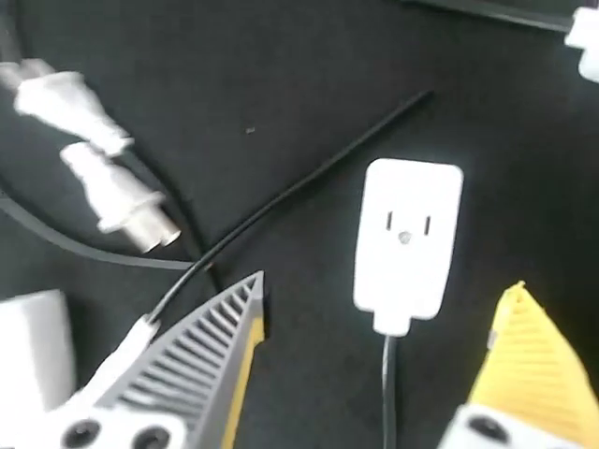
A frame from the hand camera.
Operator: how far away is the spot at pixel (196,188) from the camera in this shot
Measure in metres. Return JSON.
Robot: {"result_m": 0.168}
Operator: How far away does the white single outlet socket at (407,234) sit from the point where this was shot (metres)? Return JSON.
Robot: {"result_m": 0.141}
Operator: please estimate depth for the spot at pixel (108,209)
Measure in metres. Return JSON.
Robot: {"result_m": 0.157}
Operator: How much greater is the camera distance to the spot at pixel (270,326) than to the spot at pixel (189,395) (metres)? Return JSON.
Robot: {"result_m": 0.082}
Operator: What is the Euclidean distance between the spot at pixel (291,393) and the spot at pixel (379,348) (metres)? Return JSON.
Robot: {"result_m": 0.038}
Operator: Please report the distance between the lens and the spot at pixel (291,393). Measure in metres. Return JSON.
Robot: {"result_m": 0.162}
